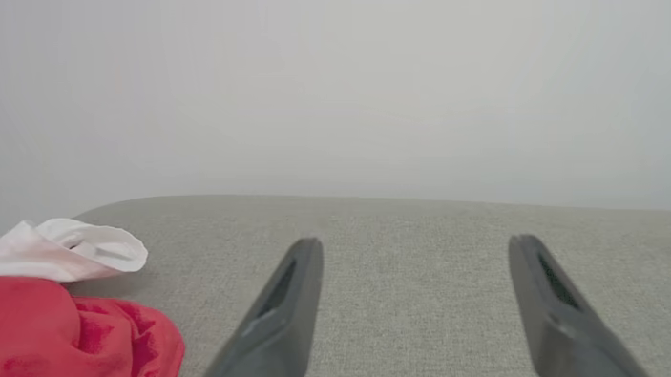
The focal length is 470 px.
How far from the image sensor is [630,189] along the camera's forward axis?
57.7cm

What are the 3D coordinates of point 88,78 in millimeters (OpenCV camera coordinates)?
(-286, -129, 594)

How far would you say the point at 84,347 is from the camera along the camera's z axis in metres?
0.267

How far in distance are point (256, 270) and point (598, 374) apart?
0.332m

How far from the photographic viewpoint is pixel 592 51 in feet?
1.673

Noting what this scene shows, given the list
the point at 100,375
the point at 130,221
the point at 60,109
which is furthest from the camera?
the point at 60,109

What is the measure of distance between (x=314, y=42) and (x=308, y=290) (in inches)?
19.33

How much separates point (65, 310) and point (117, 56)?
0.391 meters

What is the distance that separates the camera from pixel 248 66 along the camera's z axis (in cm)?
56.6

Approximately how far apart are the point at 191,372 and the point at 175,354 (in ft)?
0.051

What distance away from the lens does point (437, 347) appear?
279 mm

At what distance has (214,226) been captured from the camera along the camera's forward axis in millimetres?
449

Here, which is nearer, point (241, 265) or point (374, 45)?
point (241, 265)

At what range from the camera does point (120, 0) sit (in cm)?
54.8

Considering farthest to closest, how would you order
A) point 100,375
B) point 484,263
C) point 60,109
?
point 60,109 > point 484,263 > point 100,375

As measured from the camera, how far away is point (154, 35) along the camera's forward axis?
56.2 cm

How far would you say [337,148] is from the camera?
23.58 inches

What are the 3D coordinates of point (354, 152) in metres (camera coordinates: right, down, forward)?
(0.024, -0.046, 0.598)

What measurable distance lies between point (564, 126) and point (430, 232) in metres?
0.284

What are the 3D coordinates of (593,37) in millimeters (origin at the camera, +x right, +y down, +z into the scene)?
(299, -178, 503)

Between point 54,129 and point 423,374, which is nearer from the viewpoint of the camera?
point 423,374

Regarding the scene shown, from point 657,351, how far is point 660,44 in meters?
0.413
